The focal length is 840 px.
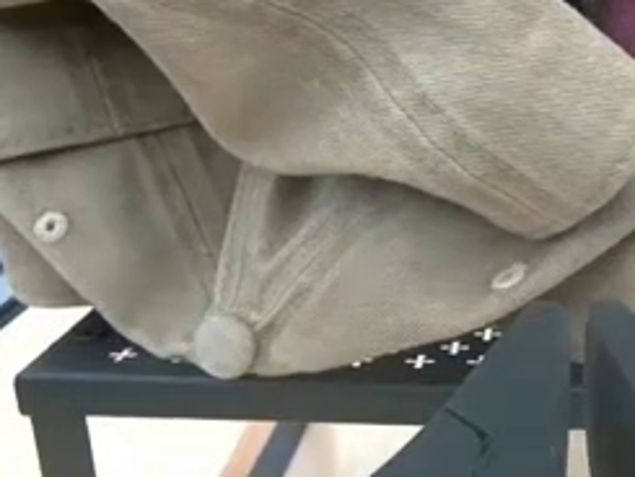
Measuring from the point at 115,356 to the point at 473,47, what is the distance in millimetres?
141

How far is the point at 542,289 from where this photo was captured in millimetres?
203

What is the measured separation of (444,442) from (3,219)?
21.1cm

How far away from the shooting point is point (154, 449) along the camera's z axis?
17.44 inches

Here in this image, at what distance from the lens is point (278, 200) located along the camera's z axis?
233 mm

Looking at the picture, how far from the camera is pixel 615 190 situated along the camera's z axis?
0.19 meters

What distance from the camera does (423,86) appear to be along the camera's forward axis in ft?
0.63

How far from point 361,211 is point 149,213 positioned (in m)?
0.07

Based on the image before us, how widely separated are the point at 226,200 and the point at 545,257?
0.330ft

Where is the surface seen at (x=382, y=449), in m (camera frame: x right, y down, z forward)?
(0.034, 0.104, 0.421)

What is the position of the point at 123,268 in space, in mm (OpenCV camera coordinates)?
(-51, 8, 249)

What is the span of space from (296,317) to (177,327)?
0.04 meters

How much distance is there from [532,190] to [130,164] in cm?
11.8

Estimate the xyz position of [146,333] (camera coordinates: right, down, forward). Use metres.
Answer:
(-0.045, 0.026, 0.250)

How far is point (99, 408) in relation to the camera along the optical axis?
25.5cm

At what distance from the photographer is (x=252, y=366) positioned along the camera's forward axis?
241 mm

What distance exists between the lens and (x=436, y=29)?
0.19 metres

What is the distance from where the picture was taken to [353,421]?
23.1cm
